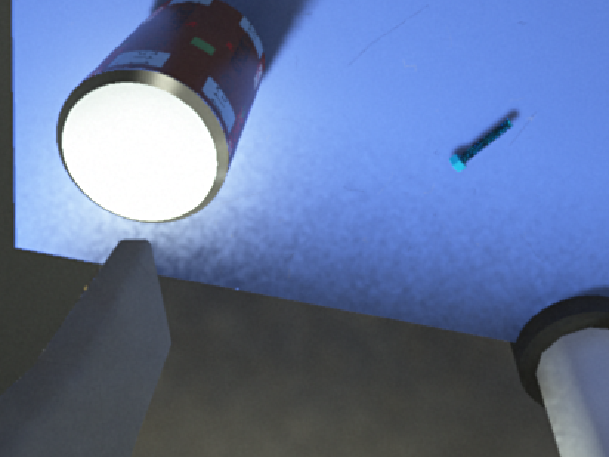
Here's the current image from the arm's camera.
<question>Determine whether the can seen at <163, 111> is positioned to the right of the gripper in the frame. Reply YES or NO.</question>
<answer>NO</answer>
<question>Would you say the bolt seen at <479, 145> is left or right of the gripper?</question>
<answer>right</answer>
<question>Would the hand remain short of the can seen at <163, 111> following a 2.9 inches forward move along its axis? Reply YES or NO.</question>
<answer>YES</answer>
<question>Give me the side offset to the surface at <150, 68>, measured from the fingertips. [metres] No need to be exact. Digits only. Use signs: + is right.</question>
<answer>-0.09</answer>
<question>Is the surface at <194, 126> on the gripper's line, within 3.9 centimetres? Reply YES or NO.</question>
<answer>NO</answer>
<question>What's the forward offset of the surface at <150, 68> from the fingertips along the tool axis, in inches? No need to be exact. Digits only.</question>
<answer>7</answer>
